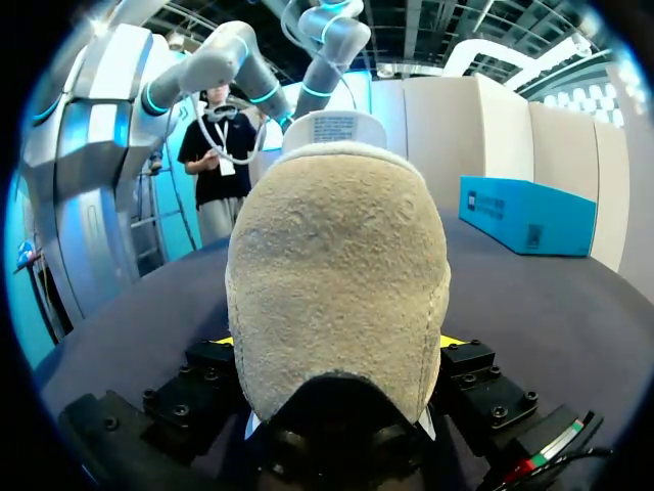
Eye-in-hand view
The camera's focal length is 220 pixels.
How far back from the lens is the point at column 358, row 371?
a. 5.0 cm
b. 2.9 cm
a. 5.0 cm

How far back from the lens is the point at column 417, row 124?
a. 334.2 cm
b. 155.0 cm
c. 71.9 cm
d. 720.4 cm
b. 155.0 cm

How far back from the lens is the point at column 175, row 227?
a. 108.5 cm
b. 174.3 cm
b. 174.3 cm

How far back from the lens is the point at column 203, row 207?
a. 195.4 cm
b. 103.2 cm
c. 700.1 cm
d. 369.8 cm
b. 103.2 cm

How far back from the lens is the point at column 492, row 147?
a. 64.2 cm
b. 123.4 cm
b. 123.4 cm

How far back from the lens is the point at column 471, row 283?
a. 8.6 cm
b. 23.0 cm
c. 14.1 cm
b. 23.0 cm

